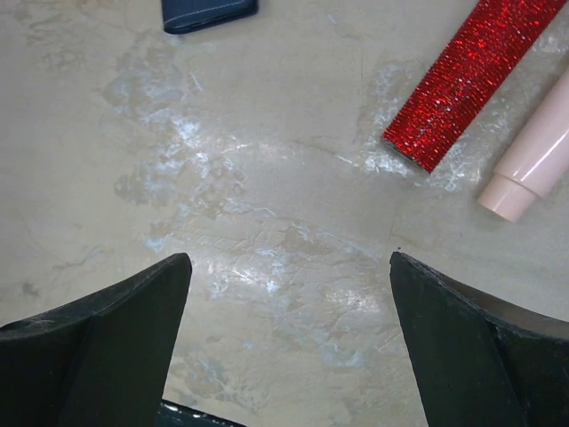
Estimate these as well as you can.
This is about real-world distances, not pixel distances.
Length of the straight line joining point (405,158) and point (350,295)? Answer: 10.5cm
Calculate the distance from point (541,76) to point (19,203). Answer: 45.0cm
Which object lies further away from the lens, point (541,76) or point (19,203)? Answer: Point (19,203)
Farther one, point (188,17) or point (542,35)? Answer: Point (188,17)
